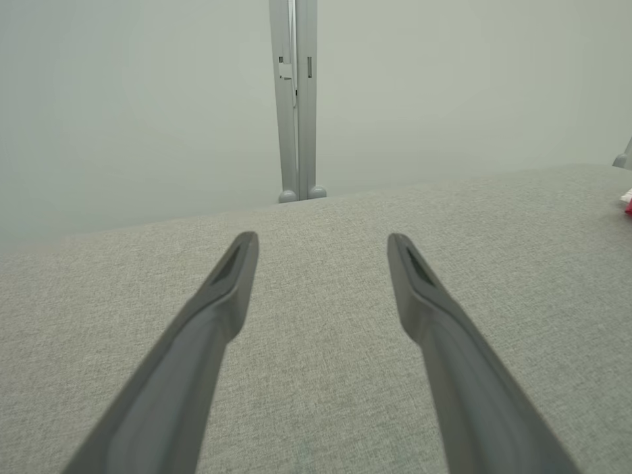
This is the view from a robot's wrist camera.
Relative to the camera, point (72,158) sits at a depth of 55 cm.
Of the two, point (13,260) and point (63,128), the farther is point (63,128).
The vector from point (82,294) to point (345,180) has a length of 56 cm.
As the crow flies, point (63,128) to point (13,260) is 33 cm.
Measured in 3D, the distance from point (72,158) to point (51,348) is 47 cm.
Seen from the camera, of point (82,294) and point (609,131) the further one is point (609,131).
